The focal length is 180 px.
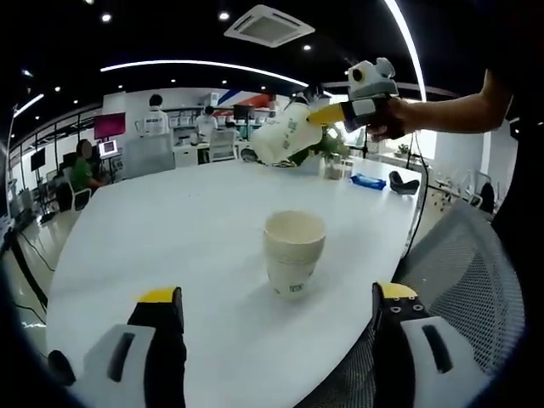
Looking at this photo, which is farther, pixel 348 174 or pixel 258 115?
pixel 258 115

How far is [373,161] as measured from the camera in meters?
1.647

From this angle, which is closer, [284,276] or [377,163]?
[284,276]

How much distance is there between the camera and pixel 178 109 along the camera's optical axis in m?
4.035

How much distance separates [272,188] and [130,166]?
1.319 m

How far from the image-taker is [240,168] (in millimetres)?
1010

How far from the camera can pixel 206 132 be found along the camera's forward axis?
368.3cm

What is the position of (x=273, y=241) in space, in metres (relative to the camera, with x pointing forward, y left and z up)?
(0.178, 0.003, -0.039)

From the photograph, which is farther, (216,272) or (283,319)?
(216,272)

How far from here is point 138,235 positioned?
0.335 m

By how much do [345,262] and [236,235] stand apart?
23.0 centimetres

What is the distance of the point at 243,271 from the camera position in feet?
0.909

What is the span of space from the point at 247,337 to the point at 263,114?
624.4cm

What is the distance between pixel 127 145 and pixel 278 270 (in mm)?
1675

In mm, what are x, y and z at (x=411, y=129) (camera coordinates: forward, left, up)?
(235, -244, 132)

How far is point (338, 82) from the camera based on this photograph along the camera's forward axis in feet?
14.677

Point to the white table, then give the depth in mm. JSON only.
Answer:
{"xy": [170, 238], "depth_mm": 344}

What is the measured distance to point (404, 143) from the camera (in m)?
4.118
